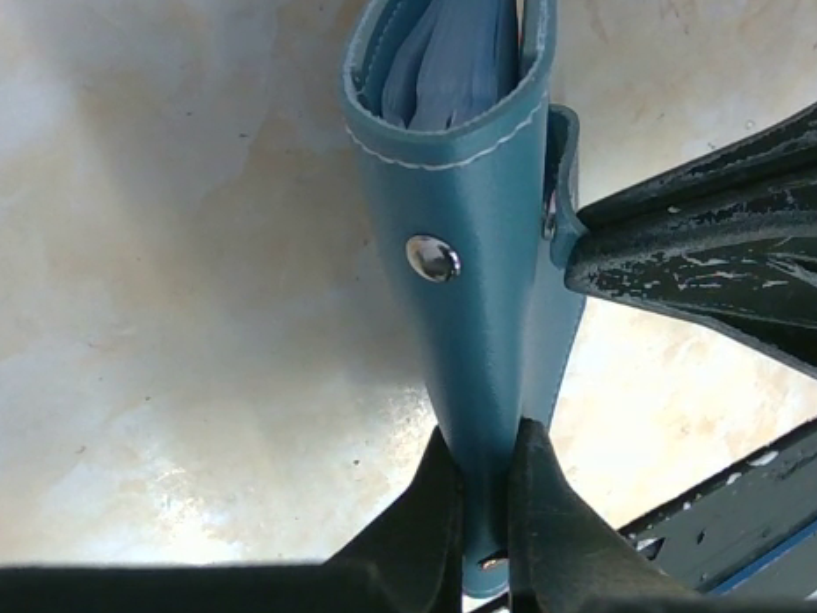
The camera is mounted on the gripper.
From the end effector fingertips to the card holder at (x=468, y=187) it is 3.1 inches.
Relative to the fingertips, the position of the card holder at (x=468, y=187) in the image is higher.
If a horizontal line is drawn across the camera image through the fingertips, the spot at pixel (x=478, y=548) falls below it.
